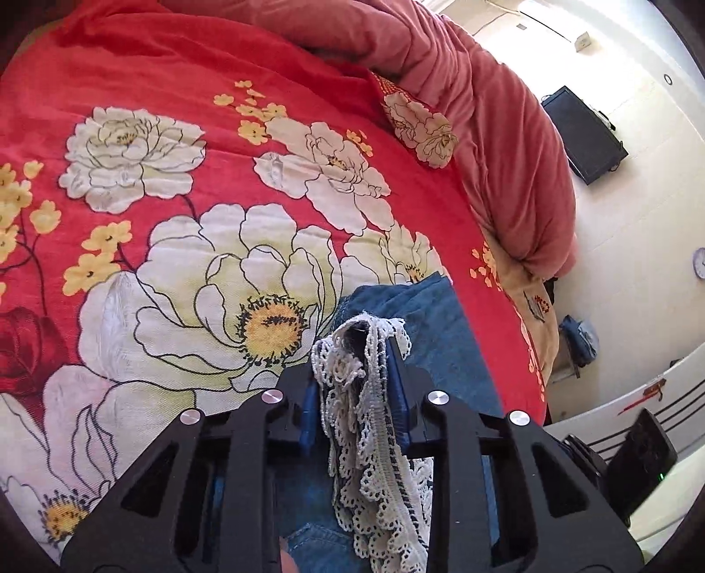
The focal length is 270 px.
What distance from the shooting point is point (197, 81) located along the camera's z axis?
0.187m

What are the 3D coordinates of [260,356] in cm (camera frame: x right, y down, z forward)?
(-4.5, 3.7, 12.4)

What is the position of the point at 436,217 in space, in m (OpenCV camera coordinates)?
(0.123, -0.093, 0.373)

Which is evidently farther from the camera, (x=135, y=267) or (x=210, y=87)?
(x=210, y=87)

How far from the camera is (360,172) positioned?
28.7cm

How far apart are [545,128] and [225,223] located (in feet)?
2.019

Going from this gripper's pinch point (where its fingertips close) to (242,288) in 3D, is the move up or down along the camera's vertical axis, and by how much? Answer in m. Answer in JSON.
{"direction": "up", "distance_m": 0.031}

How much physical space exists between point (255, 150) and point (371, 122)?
0.892 ft

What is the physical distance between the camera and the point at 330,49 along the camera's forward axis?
1.063 ft

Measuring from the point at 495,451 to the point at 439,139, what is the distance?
1.509 ft

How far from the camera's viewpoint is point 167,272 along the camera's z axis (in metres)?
0.111

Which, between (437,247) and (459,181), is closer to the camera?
(437,247)

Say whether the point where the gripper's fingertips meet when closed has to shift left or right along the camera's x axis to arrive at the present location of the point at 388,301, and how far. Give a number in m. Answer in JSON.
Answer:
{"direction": "right", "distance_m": 0.024}

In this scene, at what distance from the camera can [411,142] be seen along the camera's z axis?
40.4cm

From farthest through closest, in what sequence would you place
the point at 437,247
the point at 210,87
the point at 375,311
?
the point at 437,247 → the point at 210,87 → the point at 375,311

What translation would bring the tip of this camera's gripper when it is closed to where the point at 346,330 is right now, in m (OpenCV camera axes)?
(-0.002, -0.014, -0.016)

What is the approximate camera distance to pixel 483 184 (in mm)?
522

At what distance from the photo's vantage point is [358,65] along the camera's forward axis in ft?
1.156

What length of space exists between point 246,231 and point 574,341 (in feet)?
6.279

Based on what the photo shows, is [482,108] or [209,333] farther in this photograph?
[482,108]

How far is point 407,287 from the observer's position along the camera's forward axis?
0.194m

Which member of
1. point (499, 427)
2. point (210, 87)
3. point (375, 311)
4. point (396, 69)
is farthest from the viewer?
point (396, 69)

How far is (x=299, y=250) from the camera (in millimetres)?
176

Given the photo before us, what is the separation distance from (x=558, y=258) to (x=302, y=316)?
646 millimetres

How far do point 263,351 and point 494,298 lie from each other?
35.6cm

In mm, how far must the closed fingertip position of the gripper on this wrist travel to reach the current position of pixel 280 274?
63

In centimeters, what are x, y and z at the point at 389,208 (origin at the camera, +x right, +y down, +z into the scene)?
(4.1, -8.0, 28.6)
